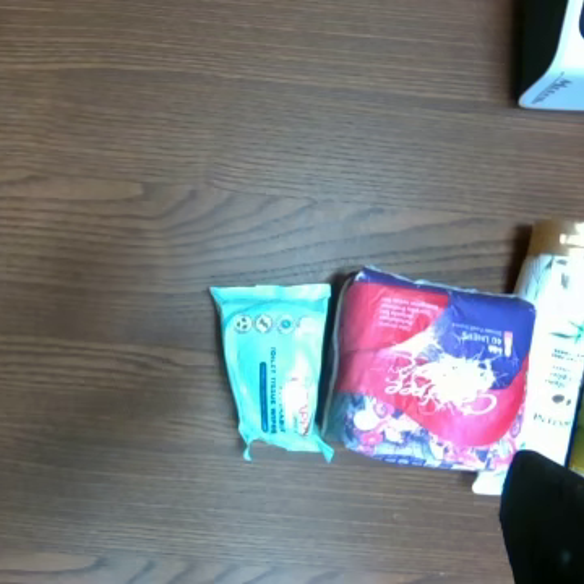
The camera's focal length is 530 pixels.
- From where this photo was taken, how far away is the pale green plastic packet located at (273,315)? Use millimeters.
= 380
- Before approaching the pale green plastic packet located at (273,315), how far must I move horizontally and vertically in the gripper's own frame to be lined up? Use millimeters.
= 41 right / 109 down
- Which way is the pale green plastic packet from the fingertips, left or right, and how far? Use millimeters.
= 41 right
